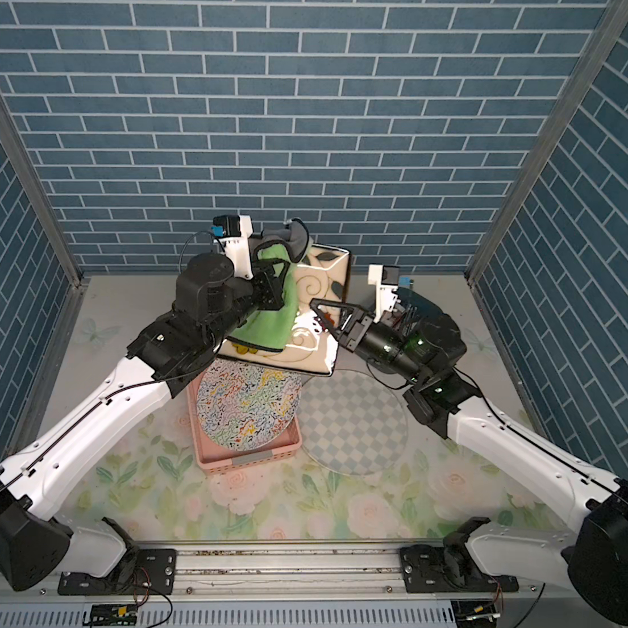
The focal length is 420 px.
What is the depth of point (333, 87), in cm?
86.6
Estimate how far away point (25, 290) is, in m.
1.017
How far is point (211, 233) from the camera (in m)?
0.562
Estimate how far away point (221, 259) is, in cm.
50.7
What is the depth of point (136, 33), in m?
0.790
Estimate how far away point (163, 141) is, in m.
0.952
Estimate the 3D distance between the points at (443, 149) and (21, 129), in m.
0.955
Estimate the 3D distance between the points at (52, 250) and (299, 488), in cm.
89.4
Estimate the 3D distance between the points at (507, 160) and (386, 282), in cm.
62.0
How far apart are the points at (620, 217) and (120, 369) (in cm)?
90.3
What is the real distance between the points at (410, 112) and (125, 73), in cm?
60.1
